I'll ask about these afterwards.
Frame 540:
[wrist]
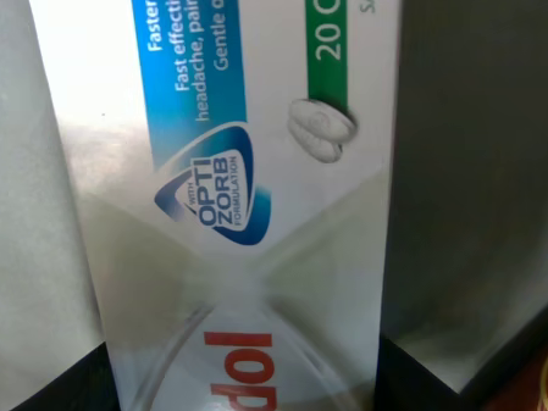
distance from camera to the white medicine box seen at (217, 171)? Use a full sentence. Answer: Relative to the camera, the white medicine box seen at (217, 171) sits at a depth of 0.060 m.
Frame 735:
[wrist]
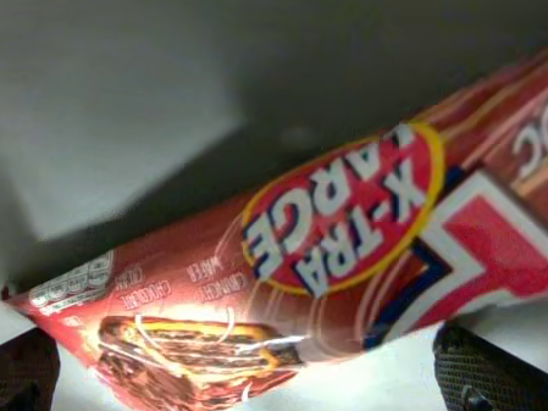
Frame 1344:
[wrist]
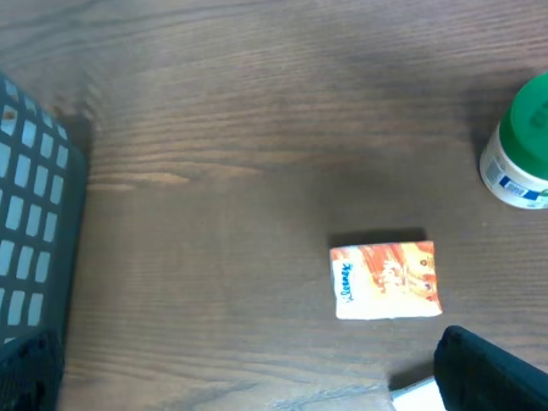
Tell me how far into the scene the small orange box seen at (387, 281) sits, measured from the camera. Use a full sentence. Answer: The range from the camera to the small orange box seen at (387, 281) is 0.285 m.
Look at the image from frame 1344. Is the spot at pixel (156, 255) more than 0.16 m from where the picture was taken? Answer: yes
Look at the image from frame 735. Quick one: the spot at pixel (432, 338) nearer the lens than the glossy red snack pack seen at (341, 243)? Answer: no
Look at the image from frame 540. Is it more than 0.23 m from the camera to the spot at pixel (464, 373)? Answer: no
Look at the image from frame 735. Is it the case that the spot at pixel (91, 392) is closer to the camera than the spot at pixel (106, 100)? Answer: no
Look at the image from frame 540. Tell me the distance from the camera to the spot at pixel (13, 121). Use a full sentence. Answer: Along the camera's viewing axis, the spot at pixel (13, 121) is 0.078 m out.
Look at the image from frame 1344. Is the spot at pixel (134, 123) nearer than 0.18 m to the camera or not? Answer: no
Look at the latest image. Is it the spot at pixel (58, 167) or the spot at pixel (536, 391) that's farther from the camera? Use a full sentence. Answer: Of the spot at pixel (58, 167) and the spot at pixel (536, 391), the more distant from the viewpoint is the spot at pixel (58, 167).
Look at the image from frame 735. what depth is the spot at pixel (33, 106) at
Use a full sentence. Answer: The spot at pixel (33, 106) lies at roughly 0.066 m from the camera.
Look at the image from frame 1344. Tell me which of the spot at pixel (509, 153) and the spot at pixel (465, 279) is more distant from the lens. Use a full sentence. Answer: Measured from the camera, the farther of the spot at pixel (509, 153) and the spot at pixel (465, 279) is the spot at pixel (465, 279).
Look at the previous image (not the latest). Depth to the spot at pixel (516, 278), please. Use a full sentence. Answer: From the lens, the spot at pixel (516, 278) is about 0.067 m away.
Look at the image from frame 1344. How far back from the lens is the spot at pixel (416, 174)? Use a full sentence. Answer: The range from the camera to the spot at pixel (416, 174) is 0.335 m.
